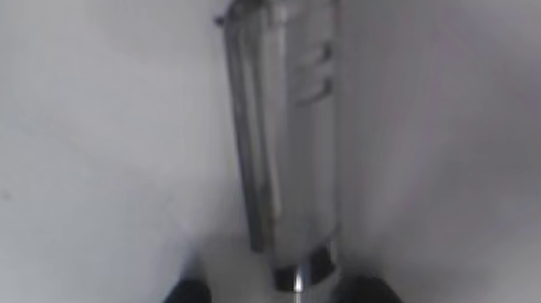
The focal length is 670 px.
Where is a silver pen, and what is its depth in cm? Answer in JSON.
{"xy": [282, 22], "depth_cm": 8.5}
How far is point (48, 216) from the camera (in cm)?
10.8
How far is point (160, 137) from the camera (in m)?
0.100
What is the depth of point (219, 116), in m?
0.099
